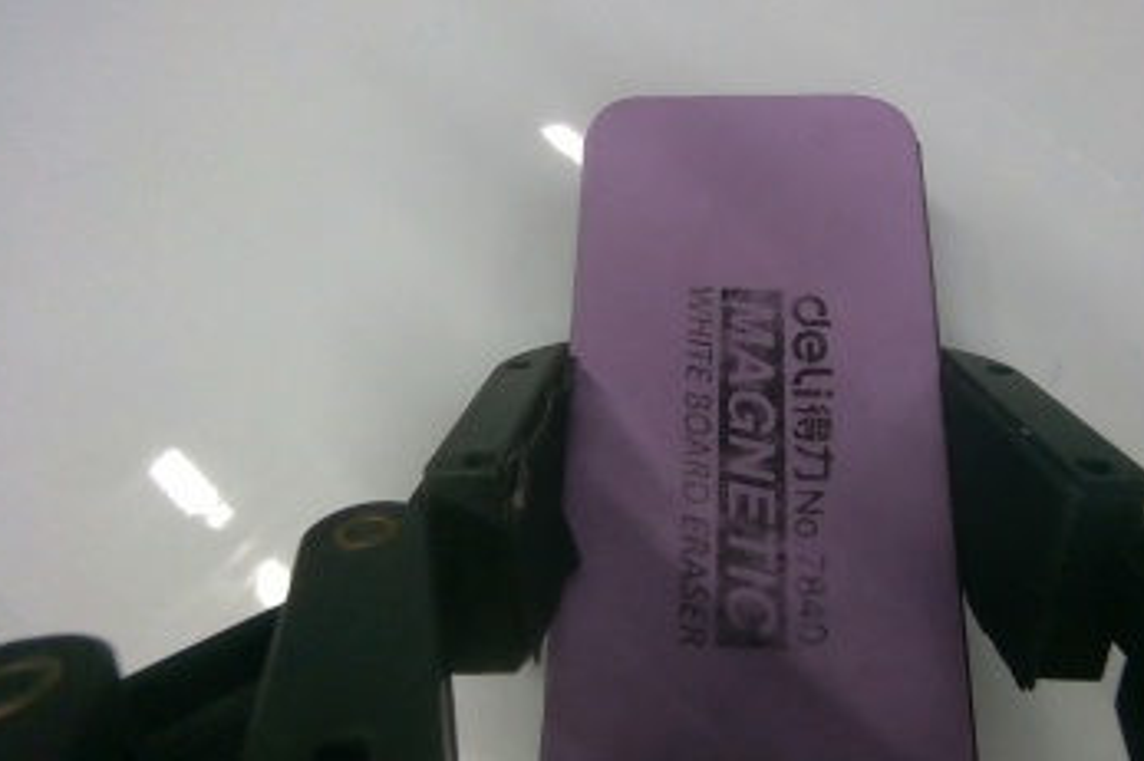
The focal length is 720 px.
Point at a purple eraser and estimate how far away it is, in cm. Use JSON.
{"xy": [759, 640], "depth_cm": 7.7}
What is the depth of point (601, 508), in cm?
8.2
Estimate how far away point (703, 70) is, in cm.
14.6
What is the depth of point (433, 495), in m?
0.067
